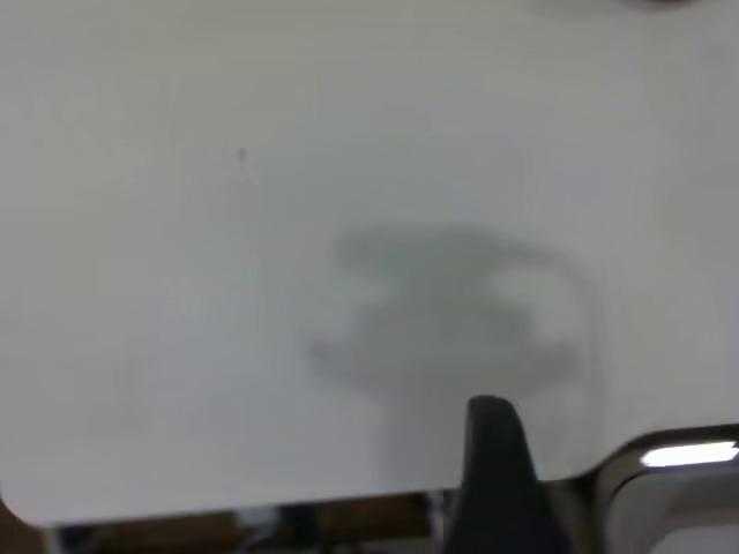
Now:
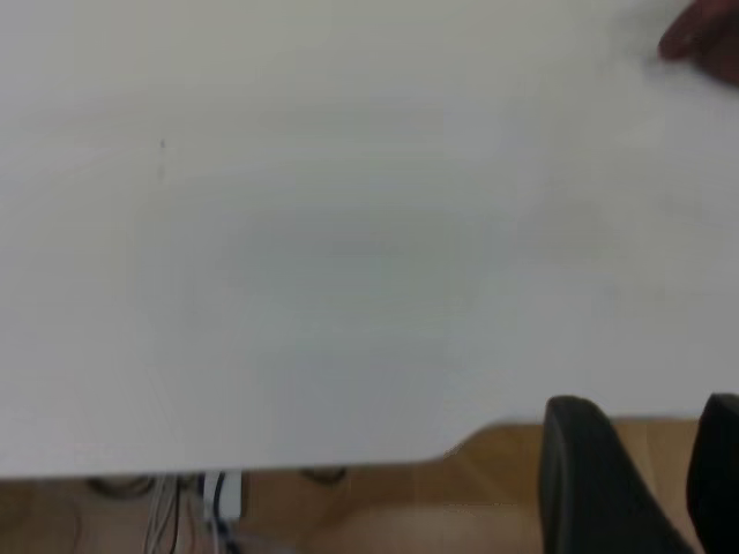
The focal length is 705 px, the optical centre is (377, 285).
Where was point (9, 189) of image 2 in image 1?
[100, 239]
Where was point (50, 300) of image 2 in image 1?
[174, 353]
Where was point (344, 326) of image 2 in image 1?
[469, 349]
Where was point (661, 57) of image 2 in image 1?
out of view
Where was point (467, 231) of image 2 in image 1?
[596, 223]
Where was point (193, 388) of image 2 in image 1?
[329, 427]
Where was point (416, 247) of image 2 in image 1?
[538, 251]
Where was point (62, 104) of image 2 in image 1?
[123, 130]
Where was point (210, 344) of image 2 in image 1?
[336, 382]
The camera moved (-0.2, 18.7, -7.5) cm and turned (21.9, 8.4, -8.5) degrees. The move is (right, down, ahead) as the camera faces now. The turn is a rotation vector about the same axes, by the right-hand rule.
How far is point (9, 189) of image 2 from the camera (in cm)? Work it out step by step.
Match in image 1: (100, 239)
Lens distortion: small
Without the rotation = (100, 239) rotated by (-21.9, -8.4, 8.5) degrees = (-53, 468)
Shift in y = 468 − 189 = 279 px
Pixels from centre = 468 − 285 = 183 px
Depth = (focal length × move down − pixels from centre × move ahead) / shift = (705 × 18.7 − 183 × (-7.5)) / 279 = (13183.5 − (-1372.5)) / 279 = 14556 / 279 = 52.2 cm
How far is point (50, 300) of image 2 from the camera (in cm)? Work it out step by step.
Match in image 1: (174, 353)
Lens distortion: small
Without the rotation = (174, 353) rotated by (-21.9, -8.4, 8.5) degrees = (-8, 617)
Shift in y = 617 − 300 = 317 px
Pixels from centre = 617 − 285 = 332 px
Depth = (focal length × move down − pixels from centre × move ahead) / shift = (705 × 18.7 − 332 × (-7.5)) / 317 = (13183.5 − (-2490)) / 317 = 15673.5 / 317 = 49.4 cm
